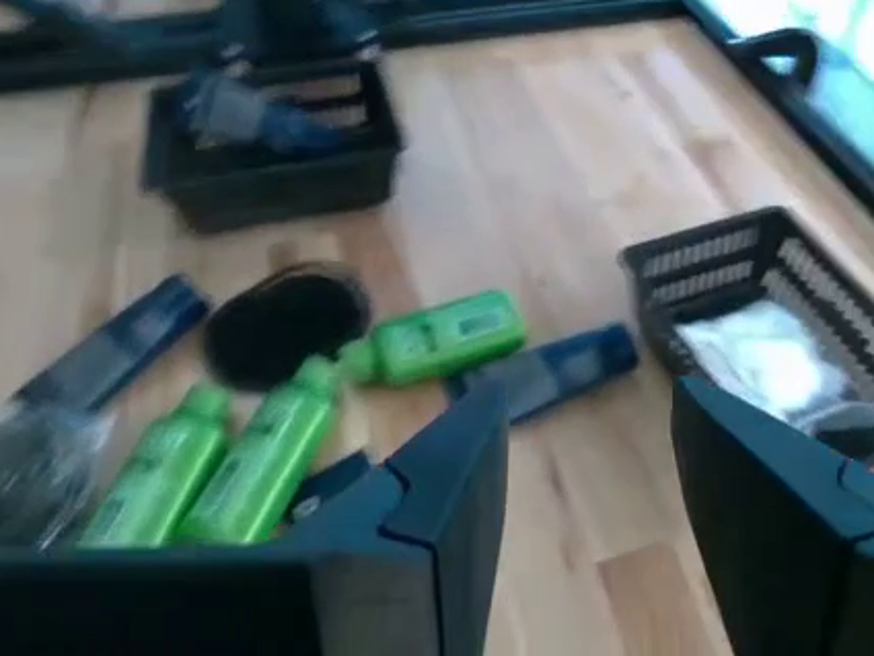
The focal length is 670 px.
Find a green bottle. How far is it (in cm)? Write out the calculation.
Pixel: (179, 451)
Edge pixels: (130, 454), (196, 495)
Apparent size = √((196 - 130)² + (495 - 454)²) = 78 px
Actual size ≈ 3.5 cm
Distance from the camera = focal length × actual size / apparent size = 670 × 3.5 / 78 = 30.1 cm
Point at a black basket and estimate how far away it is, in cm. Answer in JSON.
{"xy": [745, 258], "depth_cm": 40.0}
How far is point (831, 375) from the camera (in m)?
0.351
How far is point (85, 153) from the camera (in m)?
0.475
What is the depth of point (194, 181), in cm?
38.5
